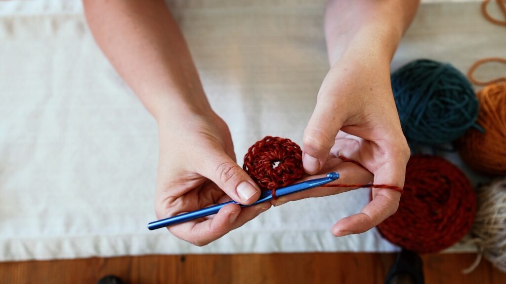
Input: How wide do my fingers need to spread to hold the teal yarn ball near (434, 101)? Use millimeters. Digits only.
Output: 76
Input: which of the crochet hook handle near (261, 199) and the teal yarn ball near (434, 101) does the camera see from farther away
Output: teal yarn ball
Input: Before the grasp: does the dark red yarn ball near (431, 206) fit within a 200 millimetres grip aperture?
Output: yes
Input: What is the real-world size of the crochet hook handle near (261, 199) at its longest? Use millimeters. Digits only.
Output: 143
